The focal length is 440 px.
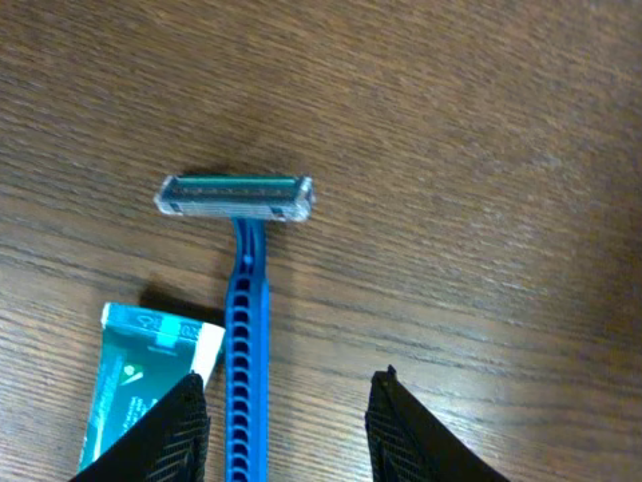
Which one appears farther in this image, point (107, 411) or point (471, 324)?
point (471, 324)

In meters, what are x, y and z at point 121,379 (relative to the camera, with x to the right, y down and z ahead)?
(-0.055, 0.038, 0.116)

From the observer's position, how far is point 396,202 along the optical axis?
13.3 centimetres

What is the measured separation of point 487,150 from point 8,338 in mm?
154

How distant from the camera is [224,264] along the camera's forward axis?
128mm

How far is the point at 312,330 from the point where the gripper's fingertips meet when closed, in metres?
0.040

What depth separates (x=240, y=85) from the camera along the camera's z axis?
4.84 inches

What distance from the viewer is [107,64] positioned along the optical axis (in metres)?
0.117

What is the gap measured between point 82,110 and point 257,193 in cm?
5.7

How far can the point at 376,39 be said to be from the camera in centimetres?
12.7

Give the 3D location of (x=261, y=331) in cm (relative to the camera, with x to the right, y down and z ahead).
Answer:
(-1.7, 2.6, 12.4)

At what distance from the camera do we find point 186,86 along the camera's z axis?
0.121 metres

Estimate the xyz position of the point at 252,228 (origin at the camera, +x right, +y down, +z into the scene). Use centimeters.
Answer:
(-2.0, -0.4, 12.4)

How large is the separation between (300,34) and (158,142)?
5.1 centimetres

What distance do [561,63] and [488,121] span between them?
28mm

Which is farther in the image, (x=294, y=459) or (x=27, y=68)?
(x=294, y=459)

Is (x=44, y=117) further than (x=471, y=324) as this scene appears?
No

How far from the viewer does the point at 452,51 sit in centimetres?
13.0

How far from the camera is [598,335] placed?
0.483 feet

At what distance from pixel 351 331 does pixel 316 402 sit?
0.99 inches

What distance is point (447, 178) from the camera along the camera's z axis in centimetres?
13.5

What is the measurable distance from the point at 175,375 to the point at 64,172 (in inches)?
2.61

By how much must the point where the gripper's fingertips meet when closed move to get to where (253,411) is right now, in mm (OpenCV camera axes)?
(-12, 16, 30)

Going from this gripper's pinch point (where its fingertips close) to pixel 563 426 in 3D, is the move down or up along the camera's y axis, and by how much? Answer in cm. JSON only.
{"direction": "down", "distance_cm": 2.8}

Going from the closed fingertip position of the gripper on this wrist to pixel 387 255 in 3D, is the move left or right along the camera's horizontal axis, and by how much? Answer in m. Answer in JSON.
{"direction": "right", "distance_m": 0.028}
